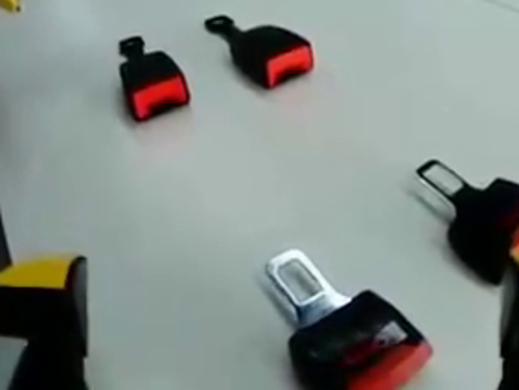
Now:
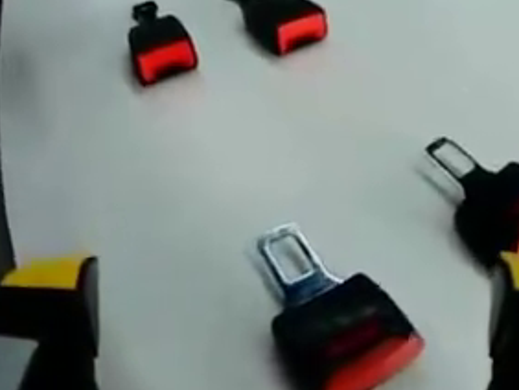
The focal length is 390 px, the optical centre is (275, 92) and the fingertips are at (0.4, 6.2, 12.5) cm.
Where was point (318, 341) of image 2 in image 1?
[333, 355]
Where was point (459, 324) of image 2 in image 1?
[462, 333]
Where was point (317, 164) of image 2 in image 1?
[313, 192]
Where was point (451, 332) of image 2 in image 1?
[456, 341]
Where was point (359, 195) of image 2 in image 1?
[357, 219]
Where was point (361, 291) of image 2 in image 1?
[370, 306]
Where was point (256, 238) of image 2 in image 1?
[263, 265]
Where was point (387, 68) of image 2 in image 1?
[372, 96]
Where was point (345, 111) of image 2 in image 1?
[335, 139]
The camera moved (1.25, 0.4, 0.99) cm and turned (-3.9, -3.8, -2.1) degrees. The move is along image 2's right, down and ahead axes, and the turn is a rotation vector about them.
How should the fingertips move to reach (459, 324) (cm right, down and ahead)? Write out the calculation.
In image 1: (462, 333)
Lens distortion: too large to triangulate
Depth ≈ 14.1 cm
Right of the camera ≈ 8.4 cm
Down from the camera ≈ 10.7 cm
Offset = (right, down, depth) − fingertips = (8.4, 10.7, 14.1) − (0.4, 6.2, 12.5) = (8.0, 4.5, 1.6) cm
Is that point where the fingertips would close? no
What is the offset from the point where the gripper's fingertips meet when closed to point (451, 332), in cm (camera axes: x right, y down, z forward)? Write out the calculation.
In image 1: (456, 341)
Lens distortion: too large to triangulate
Depth ≈ 13.8 cm
Right of the camera ≈ 7.9 cm
Down from the camera ≈ 10.8 cm
Offset = (right, down, depth) − fingertips = (7.9, 10.8, 13.8) − (0.4, 6.2, 12.5) = (7.5, 4.6, 1.3) cm
Is that point where the fingertips would close? no
